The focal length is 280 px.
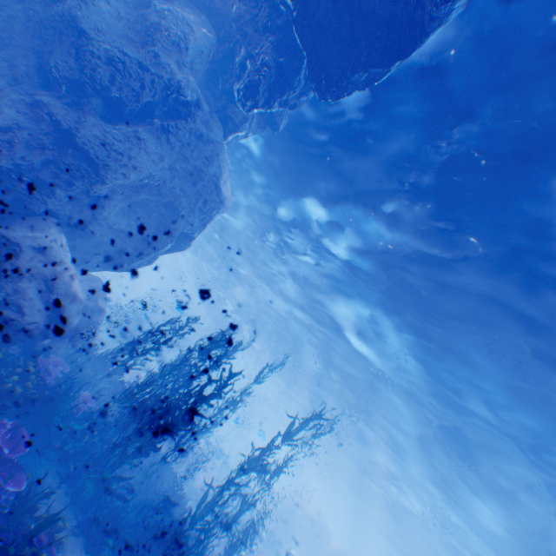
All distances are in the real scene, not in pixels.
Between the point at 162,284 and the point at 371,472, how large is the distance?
65.3 m

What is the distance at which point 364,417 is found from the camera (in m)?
20.0

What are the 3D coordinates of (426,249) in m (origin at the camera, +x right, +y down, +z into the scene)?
(5.29, -1.00, 9.88)

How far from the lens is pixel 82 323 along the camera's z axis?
10.5 metres

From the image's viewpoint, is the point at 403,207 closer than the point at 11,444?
No

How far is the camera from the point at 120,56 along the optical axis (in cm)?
802

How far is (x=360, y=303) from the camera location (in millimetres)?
14148

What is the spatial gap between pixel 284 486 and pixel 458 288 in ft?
119

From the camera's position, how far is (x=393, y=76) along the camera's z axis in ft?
26.4

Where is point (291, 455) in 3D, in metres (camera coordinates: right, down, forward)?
(0.57, 7.54, 11.80)

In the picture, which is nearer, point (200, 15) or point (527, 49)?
point (527, 49)

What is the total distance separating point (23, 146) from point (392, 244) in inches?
476

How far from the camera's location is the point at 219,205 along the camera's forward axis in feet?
40.2

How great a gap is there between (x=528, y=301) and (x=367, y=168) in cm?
651

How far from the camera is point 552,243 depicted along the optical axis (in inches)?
280

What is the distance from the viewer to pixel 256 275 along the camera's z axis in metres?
22.7

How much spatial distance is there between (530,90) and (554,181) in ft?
6.92

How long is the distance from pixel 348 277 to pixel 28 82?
13.3 meters

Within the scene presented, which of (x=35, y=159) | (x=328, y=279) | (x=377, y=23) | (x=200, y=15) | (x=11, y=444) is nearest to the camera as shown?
(x=11, y=444)

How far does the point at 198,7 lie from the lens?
9.27m

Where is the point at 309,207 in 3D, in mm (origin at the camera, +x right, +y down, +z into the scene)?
(1551, -3464, 13602)

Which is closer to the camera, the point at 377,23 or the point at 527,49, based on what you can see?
the point at 527,49

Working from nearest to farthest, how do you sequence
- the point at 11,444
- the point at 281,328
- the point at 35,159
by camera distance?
the point at 11,444, the point at 35,159, the point at 281,328
